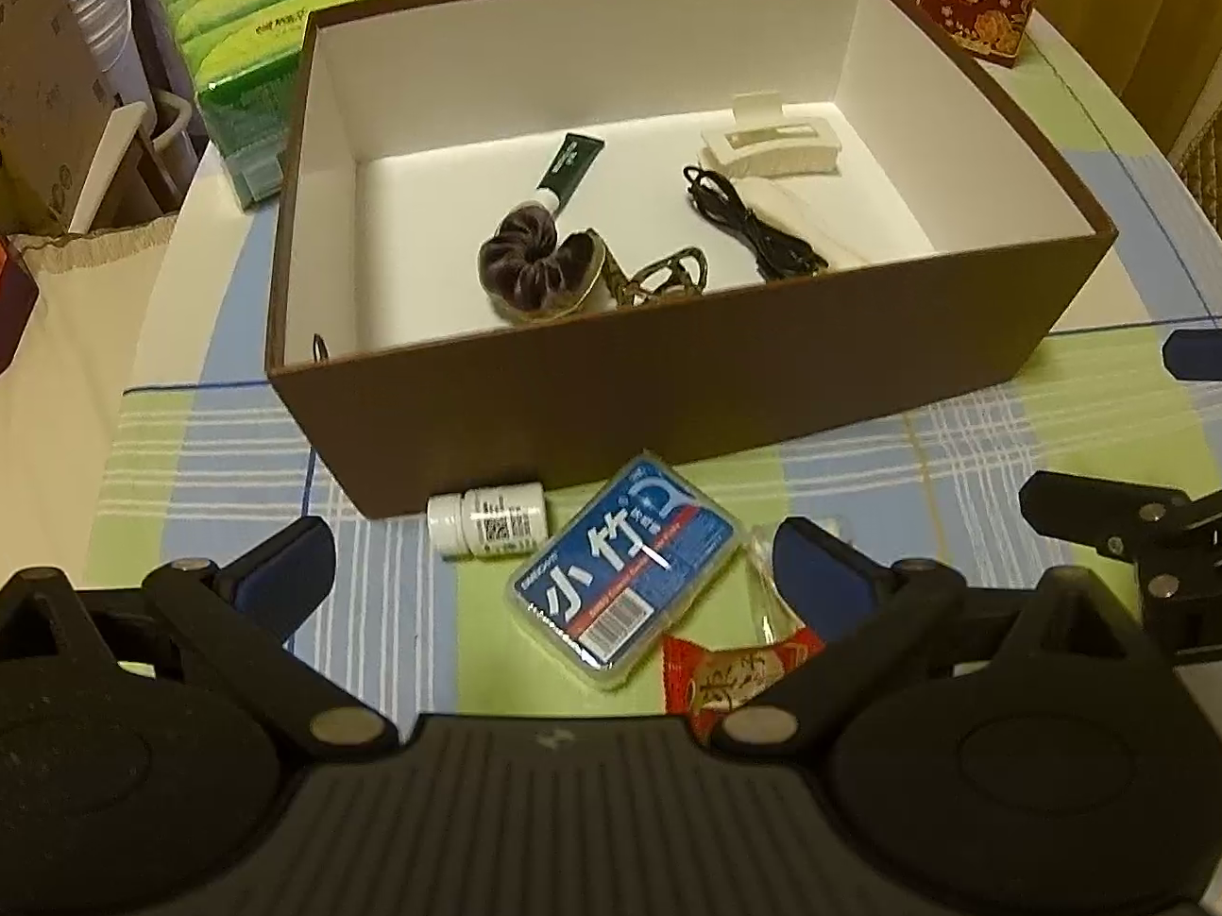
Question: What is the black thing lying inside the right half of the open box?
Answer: A bundled black cable

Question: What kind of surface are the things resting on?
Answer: A table with a plaid cloth

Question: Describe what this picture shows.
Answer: A black gripper is held over a checked tablecloth, where a few small items lie in front of an open brown box with more things inside.

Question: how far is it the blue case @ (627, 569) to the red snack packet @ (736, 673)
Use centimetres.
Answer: 5.6 centimeters

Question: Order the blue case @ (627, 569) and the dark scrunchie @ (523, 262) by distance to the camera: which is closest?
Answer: The blue case

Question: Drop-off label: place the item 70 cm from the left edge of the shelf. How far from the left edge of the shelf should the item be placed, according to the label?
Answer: 70 cm

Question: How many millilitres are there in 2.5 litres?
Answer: 2500 millilitres

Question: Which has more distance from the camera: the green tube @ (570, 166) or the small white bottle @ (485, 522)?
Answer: The green tube

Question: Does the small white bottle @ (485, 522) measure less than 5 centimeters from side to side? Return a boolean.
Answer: True

